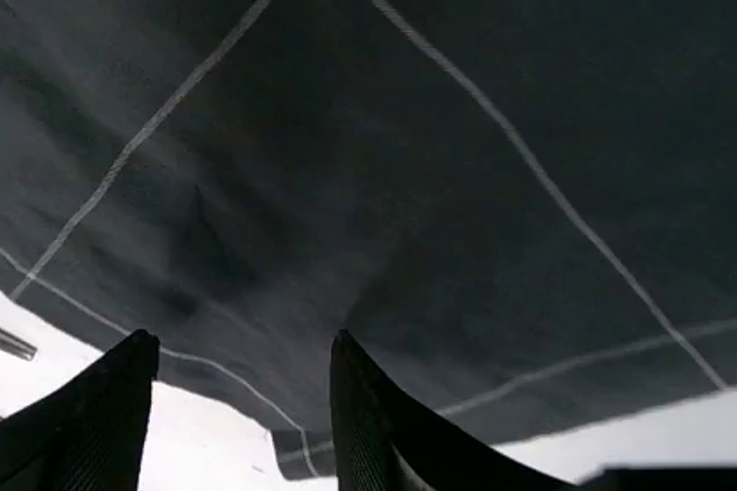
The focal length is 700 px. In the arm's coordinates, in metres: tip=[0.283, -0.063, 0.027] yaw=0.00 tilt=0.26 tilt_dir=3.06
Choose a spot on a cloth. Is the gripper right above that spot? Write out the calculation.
Cloth: at (408, 98)
Spot straight below the gripper: (248, 309)
Gap right in the picture ≈ 0.026 m
Gap up in the picture ≈ 0.062 m
Picture right, in the arm's axes = (cos(yaw), sin(yaw)) = (cos(0.00), sin(0.00)) = (1.000, 0.000)
Picture up, in the arm's axes = (-sin(yaw), cos(yaw)) = (0.000, 1.000)
Move = gap right × picture right + gap up × picture up = 0.026 × (1.000, 0.000) + 0.062 × (0.000, 1.000) = (0.026, 0.062) m
New position = tip + move = (0.283, -0.063) + (0.026, 0.062) = (0.309, -0.001) m
Length of the move = √(0.026² + 0.062²) = 0.067 m
Lined up (within 0.02 m)? 0.067 ≥ 0.02, so no
